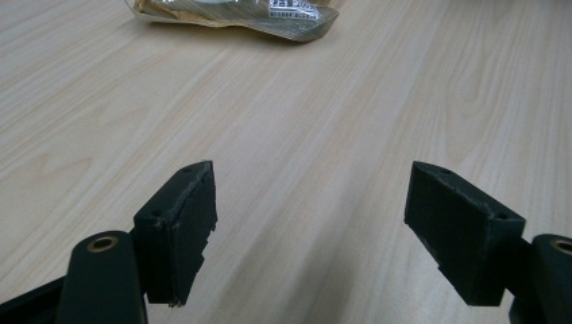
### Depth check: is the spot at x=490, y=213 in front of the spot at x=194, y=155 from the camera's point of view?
yep

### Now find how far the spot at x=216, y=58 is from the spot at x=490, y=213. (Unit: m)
0.179 metres

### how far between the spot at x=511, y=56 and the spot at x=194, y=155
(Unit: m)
0.235 metres

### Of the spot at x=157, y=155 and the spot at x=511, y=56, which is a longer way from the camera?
the spot at x=511, y=56

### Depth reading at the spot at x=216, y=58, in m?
0.196 metres

